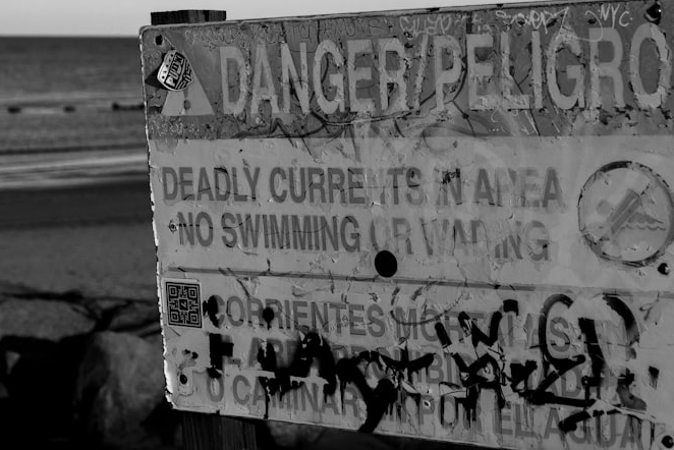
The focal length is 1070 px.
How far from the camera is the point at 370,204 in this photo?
235cm

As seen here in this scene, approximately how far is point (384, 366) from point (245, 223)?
48cm

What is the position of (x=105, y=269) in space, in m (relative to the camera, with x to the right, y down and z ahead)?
(-2.07, 0.39, 9.64)

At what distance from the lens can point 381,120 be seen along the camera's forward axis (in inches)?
91.3

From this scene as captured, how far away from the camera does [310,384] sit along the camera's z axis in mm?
2479

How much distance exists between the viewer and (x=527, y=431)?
2.21 meters

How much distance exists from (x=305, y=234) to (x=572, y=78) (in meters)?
0.72

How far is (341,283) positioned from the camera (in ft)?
7.90

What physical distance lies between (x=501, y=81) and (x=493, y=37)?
0.09 m

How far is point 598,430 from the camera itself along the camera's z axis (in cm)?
213

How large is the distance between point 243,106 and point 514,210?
2.37 ft

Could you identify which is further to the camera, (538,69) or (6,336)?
(6,336)

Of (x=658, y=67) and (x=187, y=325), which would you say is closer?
(x=658, y=67)

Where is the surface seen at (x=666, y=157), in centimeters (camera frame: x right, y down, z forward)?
(63, -13, 201)

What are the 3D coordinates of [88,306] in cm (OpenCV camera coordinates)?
(-171, 56, 745)

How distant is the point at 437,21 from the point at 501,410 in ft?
2.72

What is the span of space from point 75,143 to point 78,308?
1767cm

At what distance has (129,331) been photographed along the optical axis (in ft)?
21.2

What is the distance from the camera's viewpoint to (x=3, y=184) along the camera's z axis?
1663 centimetres

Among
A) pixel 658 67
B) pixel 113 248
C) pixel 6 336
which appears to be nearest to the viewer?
pixel 658 67

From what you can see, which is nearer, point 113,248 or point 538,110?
point 538,110

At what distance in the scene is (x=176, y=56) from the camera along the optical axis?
263 centimetres

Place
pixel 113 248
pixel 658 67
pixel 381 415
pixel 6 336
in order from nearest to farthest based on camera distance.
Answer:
pixel 658 67, pixel 381 415, pixel 6 336, pixel 113 248
